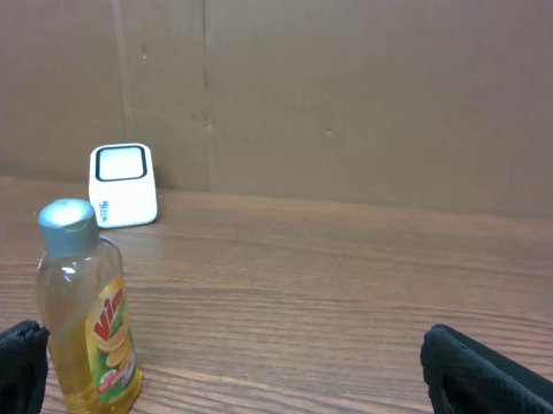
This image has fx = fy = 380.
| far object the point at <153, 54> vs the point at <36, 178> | point at <36, 178> |
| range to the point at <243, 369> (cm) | 31.2 |
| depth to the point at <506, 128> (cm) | 56.2 |
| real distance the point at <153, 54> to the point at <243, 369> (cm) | 48.0 |
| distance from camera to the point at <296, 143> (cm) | 60.2 |
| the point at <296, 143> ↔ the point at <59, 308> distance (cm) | 45.1 |
